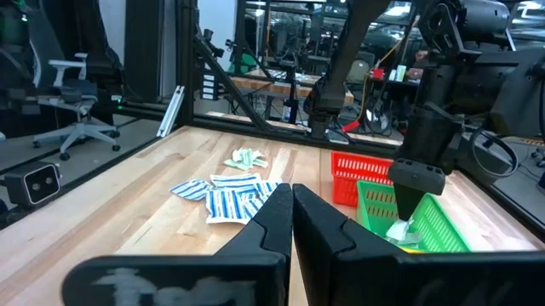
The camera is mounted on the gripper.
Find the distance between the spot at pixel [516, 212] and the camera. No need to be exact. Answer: 50 cm
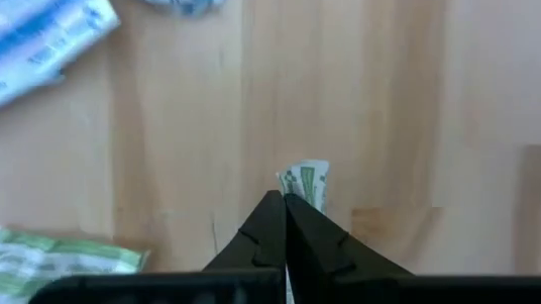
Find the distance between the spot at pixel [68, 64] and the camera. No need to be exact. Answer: 10 cm
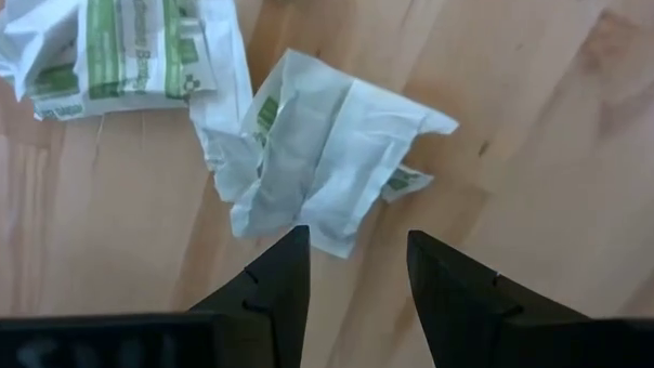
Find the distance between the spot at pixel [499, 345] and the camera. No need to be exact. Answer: 6 cm
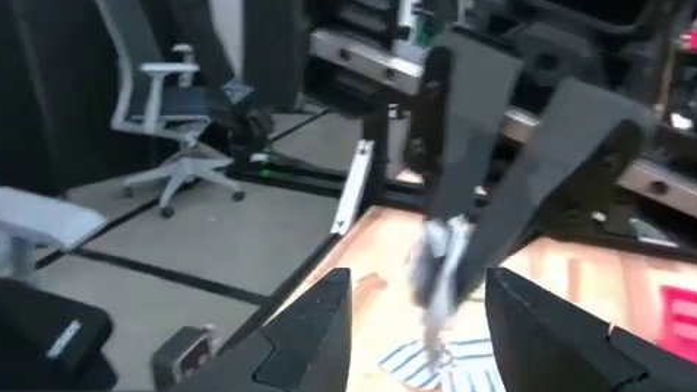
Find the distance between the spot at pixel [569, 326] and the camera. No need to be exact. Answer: 7 cm
